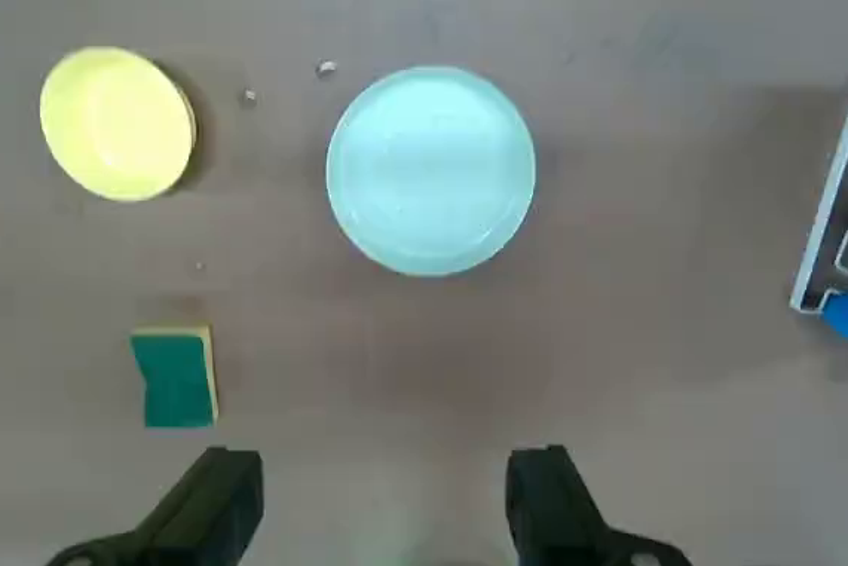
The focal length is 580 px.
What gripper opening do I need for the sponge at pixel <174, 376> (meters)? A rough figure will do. ~0.07 m
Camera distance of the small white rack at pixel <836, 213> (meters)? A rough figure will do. ~0.54 m
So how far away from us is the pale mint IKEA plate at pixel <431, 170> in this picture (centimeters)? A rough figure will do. ~52 cm
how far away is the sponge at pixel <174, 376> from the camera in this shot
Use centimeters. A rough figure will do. ~56 cm
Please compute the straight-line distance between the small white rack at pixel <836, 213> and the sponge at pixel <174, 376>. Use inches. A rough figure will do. ~26 in
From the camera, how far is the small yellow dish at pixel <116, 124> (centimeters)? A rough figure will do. ~49 cm
